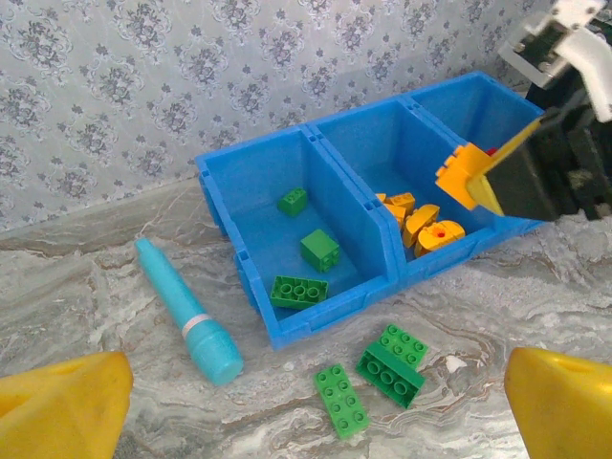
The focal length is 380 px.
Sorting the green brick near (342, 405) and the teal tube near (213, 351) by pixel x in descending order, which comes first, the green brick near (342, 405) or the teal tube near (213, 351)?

the green brick

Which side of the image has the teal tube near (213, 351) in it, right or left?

left

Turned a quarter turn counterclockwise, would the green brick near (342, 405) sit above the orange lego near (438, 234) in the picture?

no

